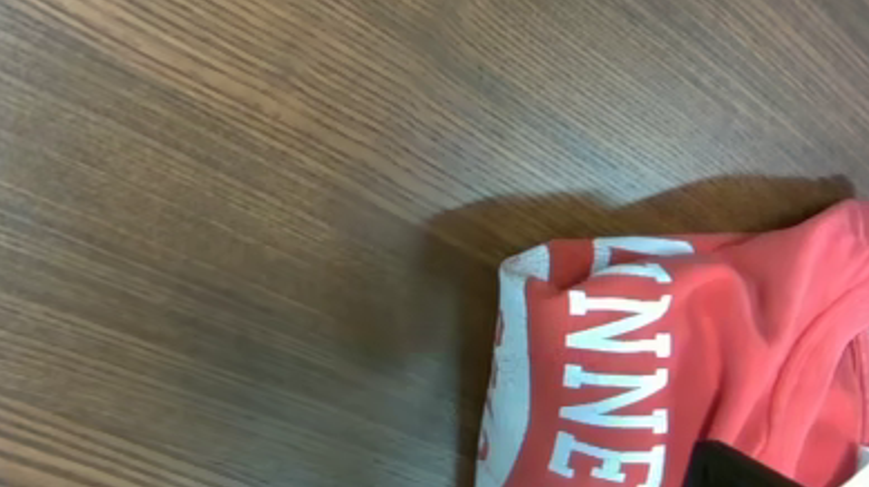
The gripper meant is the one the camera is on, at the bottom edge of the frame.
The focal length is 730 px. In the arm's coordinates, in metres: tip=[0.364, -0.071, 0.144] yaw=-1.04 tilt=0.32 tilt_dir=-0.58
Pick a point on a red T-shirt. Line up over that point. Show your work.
Red T-shirt: at (680, 340)
Going straight down, the gripper lands at: (198, 179)
Offset right in the image ≈ 0.166 m
Offset up in the image ≈ -0.061 m
Image right, in the arm's axes = (cos(yaw), sin(yaw)) = (cos(-1.04), sin(-1.04)) = (0.506, -0.862)
Image up, in the arm's axes = (-sin(yaw), cos(yaw)) = (0.862, 0.506)
Move = offset right × image right + offset up × image up = 0.166 × (0.506, -0.862) + (-0.061) × (0.862, 0.506) = (0.031, -0.174) m
New position = tip + move = (0.364, -0.071) + (0.031, -0.174) = (0.395, -0.245) m
Length of the move = √(0.031² + (-0.174)²) = 0.177 m
Already lined up (within 0.02 m)? 0.177 ≥ 0.02, so no
